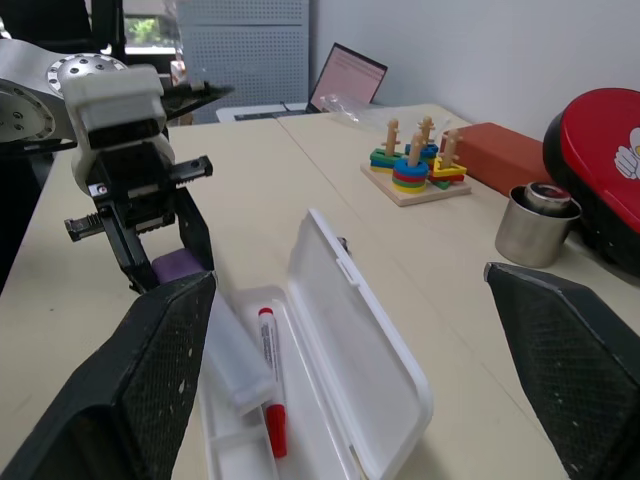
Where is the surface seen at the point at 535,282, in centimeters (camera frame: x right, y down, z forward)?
(4.6, 0.9, 8.2)

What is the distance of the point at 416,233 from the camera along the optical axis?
0.50 meters

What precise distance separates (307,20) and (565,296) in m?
1.71

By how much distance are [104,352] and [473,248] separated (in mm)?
473

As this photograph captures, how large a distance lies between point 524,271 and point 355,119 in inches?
30.16

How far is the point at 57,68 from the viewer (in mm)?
265

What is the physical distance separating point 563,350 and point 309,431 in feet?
0.79

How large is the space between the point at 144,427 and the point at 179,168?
23.3cm

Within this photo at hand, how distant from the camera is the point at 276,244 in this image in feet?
1.52

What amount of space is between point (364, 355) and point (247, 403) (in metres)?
0.08

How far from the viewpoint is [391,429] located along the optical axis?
0.23 meters

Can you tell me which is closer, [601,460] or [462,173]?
[601,460]

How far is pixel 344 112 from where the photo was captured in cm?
83.6

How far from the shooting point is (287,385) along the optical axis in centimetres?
30.8

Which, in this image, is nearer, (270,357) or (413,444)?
(413,444)

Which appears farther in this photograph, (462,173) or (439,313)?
(462,173)

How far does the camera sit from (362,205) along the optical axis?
55.0 cm

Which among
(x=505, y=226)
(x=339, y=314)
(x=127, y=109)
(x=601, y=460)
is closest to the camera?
(x=601, y=460)

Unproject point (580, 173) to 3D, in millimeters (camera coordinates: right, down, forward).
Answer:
(300, -77, 443)

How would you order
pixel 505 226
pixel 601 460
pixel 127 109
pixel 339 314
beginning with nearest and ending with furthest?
pixel 601 460 < pixel 127 109 < pixel 339 314 < pixel 505 226

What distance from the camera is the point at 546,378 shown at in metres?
0.08

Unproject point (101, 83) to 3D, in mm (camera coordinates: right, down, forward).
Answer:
(-112, -83, 204)

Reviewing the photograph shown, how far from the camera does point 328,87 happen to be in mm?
1245
